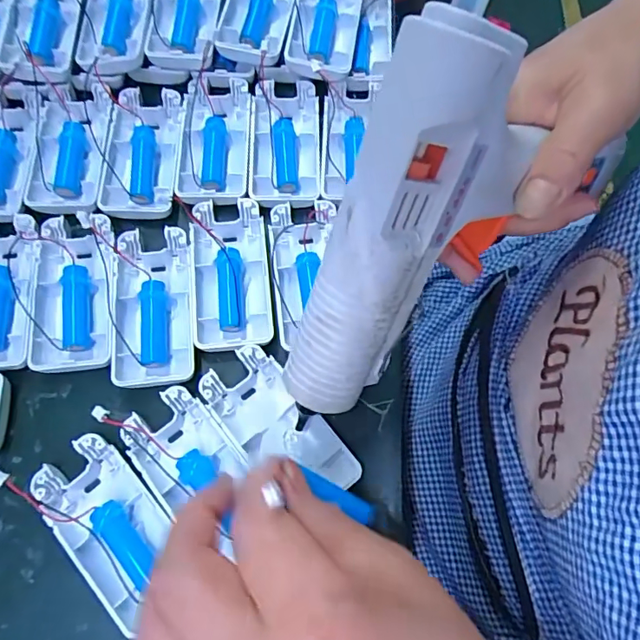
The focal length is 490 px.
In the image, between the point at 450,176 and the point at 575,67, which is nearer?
the point at 450,176

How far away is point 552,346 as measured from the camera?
255mm

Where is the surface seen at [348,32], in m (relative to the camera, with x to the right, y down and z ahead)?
(0.020, -0.204, 0.348)

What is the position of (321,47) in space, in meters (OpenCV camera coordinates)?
(0.001, -0.183, 0.329)

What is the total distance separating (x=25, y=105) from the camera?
1.053 ft

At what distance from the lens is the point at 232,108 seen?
33.6 centimetres

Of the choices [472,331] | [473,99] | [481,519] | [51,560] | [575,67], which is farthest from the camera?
[472,331]

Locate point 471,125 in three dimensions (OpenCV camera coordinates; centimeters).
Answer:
(5.2, -6.7, 16.9)

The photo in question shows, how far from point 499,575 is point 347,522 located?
0.17 m

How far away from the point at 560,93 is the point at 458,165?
0.07 metres

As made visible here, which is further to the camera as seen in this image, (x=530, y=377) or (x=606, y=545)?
(x=530, y=377)

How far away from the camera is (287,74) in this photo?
335 mm

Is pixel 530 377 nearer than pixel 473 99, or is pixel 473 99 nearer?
pixel 473 99

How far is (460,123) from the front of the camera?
0.543ft

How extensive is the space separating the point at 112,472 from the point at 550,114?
274 millimetres

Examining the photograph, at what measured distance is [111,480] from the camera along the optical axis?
259 millimetres

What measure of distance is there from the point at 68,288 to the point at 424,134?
0.22 m

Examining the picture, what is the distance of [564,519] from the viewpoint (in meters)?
0.21

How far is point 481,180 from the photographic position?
201 millimetres

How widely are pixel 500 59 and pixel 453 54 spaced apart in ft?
0.05

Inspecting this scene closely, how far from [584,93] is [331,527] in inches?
8.04

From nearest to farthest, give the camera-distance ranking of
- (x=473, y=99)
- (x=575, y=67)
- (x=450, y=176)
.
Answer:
(x=473, y=99), (x=450, y=176), (x=575, y=67)

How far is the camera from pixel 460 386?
0.34 metres
